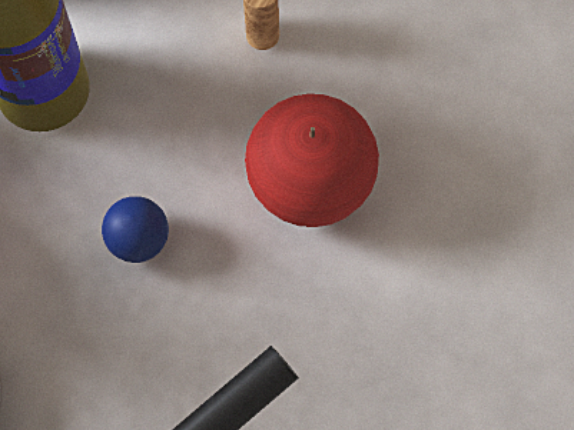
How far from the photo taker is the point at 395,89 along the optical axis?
2.790 feet

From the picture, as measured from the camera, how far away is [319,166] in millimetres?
757

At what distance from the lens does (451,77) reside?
85.3 centimetres

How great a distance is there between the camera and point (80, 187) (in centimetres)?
82.9

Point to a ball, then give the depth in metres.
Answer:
(135,229), 0.779 metres

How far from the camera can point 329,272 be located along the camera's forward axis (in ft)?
2.655

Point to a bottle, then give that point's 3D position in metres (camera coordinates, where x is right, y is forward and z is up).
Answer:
(6, 2), at (-0.147, 0.701, 0.112)

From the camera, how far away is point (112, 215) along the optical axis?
0.785 metres

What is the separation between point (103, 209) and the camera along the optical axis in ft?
2.705

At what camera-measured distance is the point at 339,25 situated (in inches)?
34.11

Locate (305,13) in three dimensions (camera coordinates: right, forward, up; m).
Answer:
(0.012, 0.870, 0.131)

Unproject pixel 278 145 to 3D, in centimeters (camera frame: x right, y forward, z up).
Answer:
(-0.5, 76.3, 4.0)
